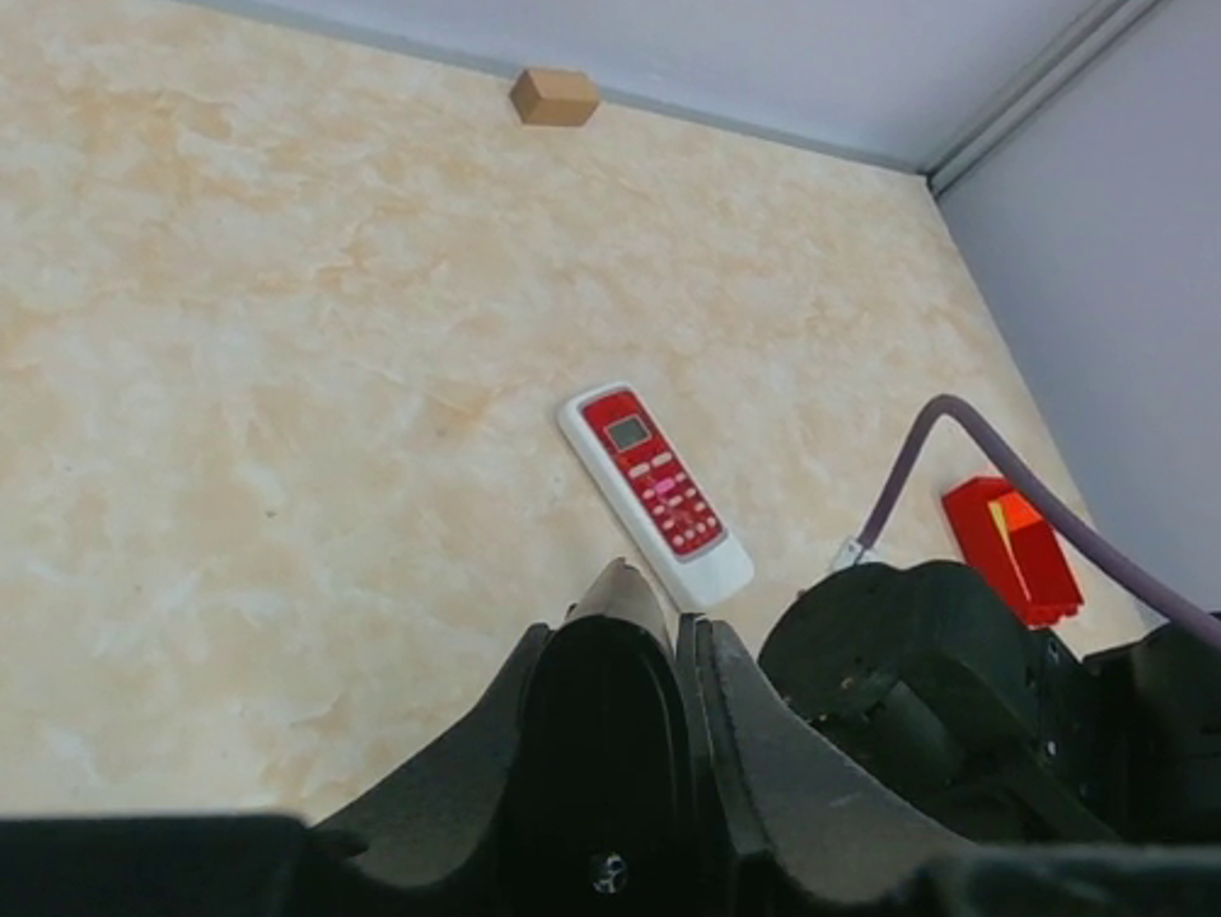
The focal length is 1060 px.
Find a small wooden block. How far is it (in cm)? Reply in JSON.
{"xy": [555, 96], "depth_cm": 66.2}
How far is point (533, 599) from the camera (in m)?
0.51
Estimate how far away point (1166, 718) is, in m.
0.28
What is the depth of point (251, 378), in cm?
47.7
